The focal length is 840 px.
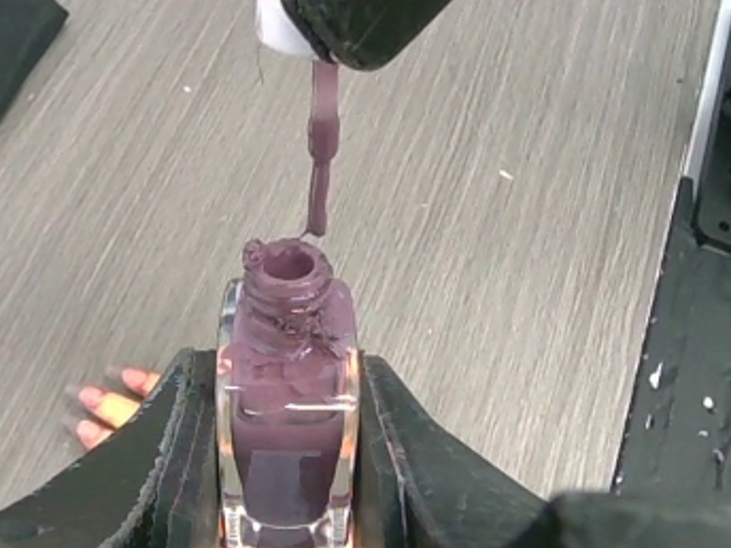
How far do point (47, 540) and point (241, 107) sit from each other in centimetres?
43.9

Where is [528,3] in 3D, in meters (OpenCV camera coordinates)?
(0.106, -0.177, 0.552)

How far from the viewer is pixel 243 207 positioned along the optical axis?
0.457 m

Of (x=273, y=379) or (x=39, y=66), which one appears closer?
(x=273, y=379)

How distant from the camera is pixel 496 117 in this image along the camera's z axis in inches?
19.89

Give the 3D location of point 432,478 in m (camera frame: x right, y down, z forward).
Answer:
(0.007, 0.022, 0.090)

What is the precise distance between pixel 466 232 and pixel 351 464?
1.173 feet

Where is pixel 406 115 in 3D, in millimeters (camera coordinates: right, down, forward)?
(24, -94, 498)

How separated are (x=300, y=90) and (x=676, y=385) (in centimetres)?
26.6

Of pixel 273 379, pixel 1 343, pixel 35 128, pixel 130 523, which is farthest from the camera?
pixel 35 128

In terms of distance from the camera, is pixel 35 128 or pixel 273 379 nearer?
pixel 273 379

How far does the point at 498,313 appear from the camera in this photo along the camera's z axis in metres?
0.447

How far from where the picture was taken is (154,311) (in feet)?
1.388

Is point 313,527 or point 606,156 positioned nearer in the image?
point 313,527

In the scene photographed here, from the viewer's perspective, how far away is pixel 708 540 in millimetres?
33

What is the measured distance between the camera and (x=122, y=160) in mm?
461

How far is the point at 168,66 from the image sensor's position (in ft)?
1.621

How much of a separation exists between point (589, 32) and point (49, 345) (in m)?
0.383

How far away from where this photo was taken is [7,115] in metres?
0.465

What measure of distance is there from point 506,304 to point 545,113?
133 mm

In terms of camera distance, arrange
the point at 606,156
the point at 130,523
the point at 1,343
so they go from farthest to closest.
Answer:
the point at 606,156
the point at 1,343
the point at 130,523

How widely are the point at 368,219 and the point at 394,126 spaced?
0.067 metres

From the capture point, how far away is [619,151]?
1.658ft
